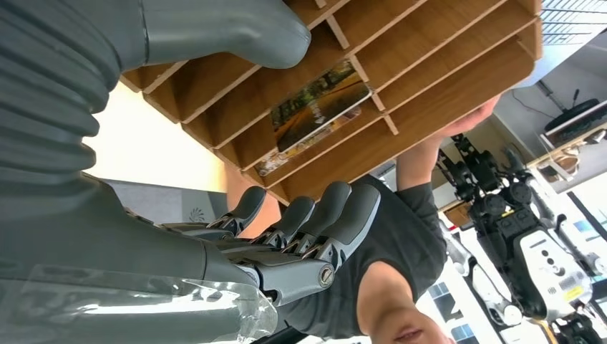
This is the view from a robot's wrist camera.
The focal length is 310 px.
When you look at this picture and think about how far things are from the camera, which would you say is nearer, pixel (x=419, y=218) or pixel (x=361, y=62)? Reply in plain English.
Pixel (x=361, y=62), by the look of it.
Please report the distance between the lens and pixel (x=425, y=160). Round it. Reply in plain English.
The camera is 77 cm from pixel (x=425, y=160).
Check: pixel (x=350, y=165) nearer than 14 cm to camera? (Y/N)
N
Depth estimate for pixel (x=606, y=201), please. Round it. Reply in plain English.
Approximately 304 cm.
What is the depth value of pixel (x=237, y=141)? Round it. Reply in plain English.
The camera is 21 cm from pixel (x=237, y=141).
I want to know how far pixel (x=484, y=285) is from pixel (x=419, y=218). Round it. Reply in plain English.
Just about 109 cm.
Would you say pixel (x=484, y=285) sits under 60 cm away from the camera? (Y/N)
N
